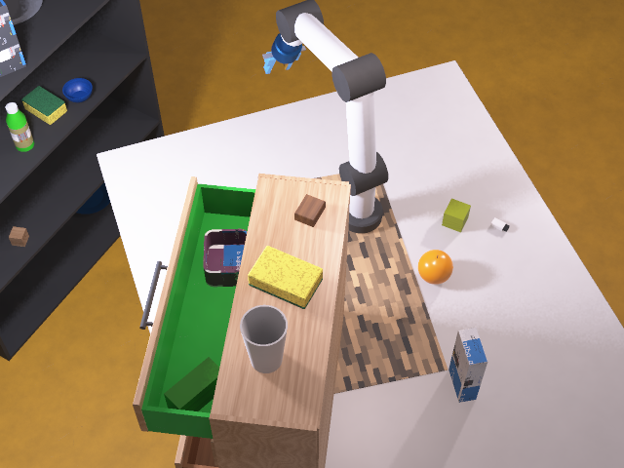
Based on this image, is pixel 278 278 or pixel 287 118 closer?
pixel 278 278

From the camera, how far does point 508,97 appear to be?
3.63 metres

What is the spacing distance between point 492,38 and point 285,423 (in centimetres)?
260.4

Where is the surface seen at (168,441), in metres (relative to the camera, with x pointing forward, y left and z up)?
(2.827, 0.419, -0.604)

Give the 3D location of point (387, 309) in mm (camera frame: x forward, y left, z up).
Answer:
(2250, -175, -175)

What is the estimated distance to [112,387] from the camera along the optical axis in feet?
9.61

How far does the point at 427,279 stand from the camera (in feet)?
7.40

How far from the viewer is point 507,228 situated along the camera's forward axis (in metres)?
2.37

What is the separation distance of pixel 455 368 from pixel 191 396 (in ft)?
2.21

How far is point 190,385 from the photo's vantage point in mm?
1669

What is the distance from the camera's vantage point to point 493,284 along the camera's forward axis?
2293 millimetres

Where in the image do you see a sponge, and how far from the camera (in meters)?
(286, 277), 1.695 meters

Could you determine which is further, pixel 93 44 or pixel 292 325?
pixel 93 44

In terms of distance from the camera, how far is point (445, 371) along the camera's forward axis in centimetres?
215.7

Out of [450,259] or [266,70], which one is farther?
[266,70]

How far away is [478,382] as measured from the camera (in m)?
2.05

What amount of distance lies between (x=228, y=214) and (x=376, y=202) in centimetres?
54.6

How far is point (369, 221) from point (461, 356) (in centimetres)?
46.9
